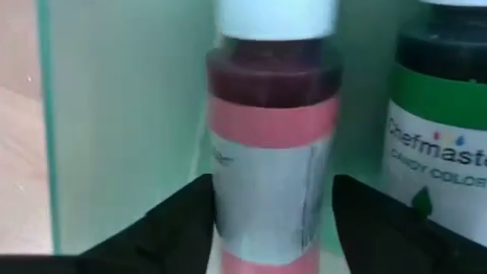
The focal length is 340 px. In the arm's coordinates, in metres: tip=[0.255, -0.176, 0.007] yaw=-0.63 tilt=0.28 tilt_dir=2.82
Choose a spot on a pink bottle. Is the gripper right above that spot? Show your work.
Pink bottle: at (273, 68)
Going straight down, the gripper lands at: (273, 190)
Offset right in the image ≈ 0.002 m
Offset up in the image ≈ 0.045 m
Image right, in the arm's axes = (cos(yaw), sin(yaw)) = (cos(-0.63), sin(-0.63)) = (0.808, -0.589)
Image up, in the arm's axes = (-sin(yaw), cos(yaw)) = (0.589, 0.808)
Move = offset right × image right + offset up × image up = 0.002 × (0.808, -0.589) + 0.045 × (0.589, 0.808) = (0.028, 0.035) m
Target = tip + move = (0.255, -0.176) + (0.028, 0.035) = (0.283, -0.141) m
Length of the move = √(0.028² + 0.035²) = 0.045 m
Lined up (within 0.02 m)? 0.045 ≥ 0.02, so no
